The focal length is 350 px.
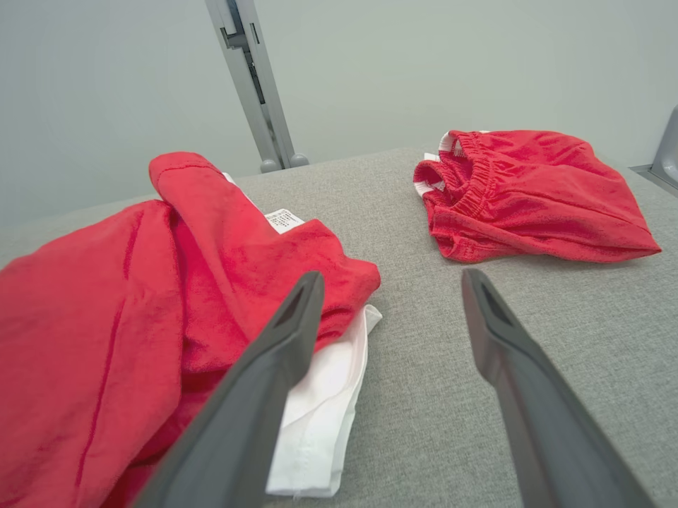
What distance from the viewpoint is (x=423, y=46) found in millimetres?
680

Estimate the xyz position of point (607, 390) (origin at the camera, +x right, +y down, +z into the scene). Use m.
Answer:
(0.145, 0.075, 0.171)

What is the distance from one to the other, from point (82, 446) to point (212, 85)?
72.2 cm

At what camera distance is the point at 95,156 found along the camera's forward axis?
30.82 inches

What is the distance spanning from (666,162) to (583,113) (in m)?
0.28

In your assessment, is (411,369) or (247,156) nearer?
(411,369)

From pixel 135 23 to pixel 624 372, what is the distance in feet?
2.79

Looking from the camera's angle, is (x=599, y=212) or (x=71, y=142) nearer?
(x=599, y=212)

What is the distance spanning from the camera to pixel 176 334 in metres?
0.18

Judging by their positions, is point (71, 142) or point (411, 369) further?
point (71, 142)

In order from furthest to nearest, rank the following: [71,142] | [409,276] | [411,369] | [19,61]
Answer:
[71,142]
[19,61]
[409,276]
[411,369]

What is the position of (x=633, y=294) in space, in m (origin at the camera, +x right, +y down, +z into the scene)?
(0.196, 0.027, 0.208)

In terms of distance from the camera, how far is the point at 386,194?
13.70 inches

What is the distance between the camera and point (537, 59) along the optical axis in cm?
68.9

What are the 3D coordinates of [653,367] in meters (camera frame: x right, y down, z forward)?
(0.177, 0.065, 0.174)

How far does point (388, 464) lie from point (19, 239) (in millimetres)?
477

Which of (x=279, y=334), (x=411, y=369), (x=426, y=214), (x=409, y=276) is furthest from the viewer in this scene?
(x=426, y=214)

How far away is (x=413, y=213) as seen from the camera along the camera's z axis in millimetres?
313

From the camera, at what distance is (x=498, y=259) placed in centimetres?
25.1

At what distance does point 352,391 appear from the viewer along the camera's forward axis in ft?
0.55

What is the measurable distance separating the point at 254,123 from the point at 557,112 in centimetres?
69.2

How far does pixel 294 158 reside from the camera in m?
0.81

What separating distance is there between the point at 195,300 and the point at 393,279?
0.13 meters
